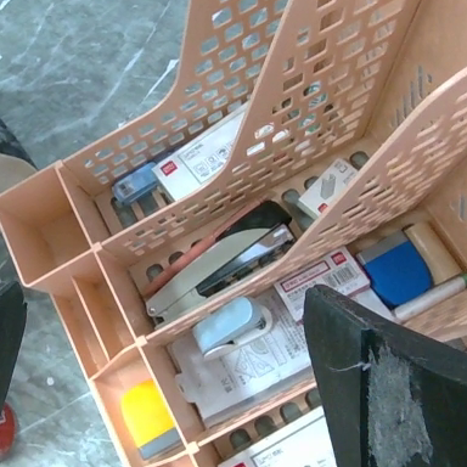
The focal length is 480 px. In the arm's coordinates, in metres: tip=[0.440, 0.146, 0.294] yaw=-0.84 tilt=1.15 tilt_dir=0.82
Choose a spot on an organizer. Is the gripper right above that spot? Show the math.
Organizer: pixel (414, 55)
Going straight down, the gripper lands at: (232, 332)
Error right in the picture ~ 0.129 m
Error up in the picture ~ 0.171 m
Picture right, in the arm's axes = (cos(yaw), sin(yaw)) = (cos(-0.84), sin(-0.84)) = (0.667, -0.745)
Picture up, in the arm's axes = (-sin(yaw), cos(yaw)) = (0.745, 0.667)
Move = error right * picture right + error up * picture up = 0.129 * (0.667, -0.745) + 0.171 * (0.745, 0.667) = (0.213, 0.018) m
Target = tip + move = (0.440, 0.146) + (0.213, 0.018) = (0.653, 0.164) m
Distance to move = sqrt(0.213**2 + 0.018**2) = 0.214 m
Lined up (within 0.02 m)? 0.214 >= 0.02, so no
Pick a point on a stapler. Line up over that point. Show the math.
Stapler: pixel (260, 237)
Going straight down, the gripper lands at: (232, 332)
Error right in the picture ~ 0.024 m
Error up in the picture ~ 0.081 m
Picture right, in the arm's axes = (cos(yaw), sin(yaw)) = (cos(-0.84), sin(-0.84)) = (0.667, -0.745)
Picture up, in the arm's axes = (-sin(yaw), cos(yaw)) = (0.745, 0.667)
Move = error right * picture right + error up * picture up = 0.024 * (0.667, -0.745) + 0.081 * (0.745, 0.667) = (0.076, 0.036) m
Target = tip + move = (0.440, 0.146) + (0.076, 0.036) = (0.516, 0.182) m
Distance to move = sqrt(0.076**2 + 0.036**2) = 0.084 m
Lined up already (within 0.02 m)? 0.084 >= 0.02, so no
